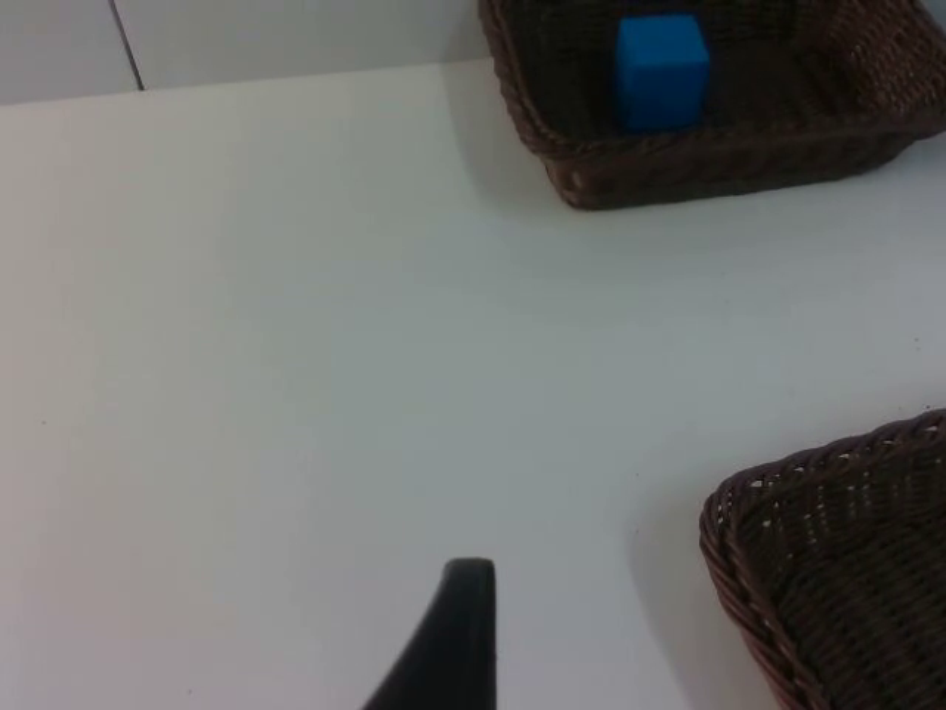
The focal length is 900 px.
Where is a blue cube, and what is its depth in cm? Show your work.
Location: (661, 58)
Endpoints: (615, 73), (707, 73)
Span in the image = 707 - 615 = 92 px
Actual span: about 5.7 cm
Distance from the camera = focal length * actual span / span in the image = 900 * 5.7 / 92 = 55.8 cm
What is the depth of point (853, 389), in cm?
51.2
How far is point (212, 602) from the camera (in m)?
0.43
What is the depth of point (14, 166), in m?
0.61
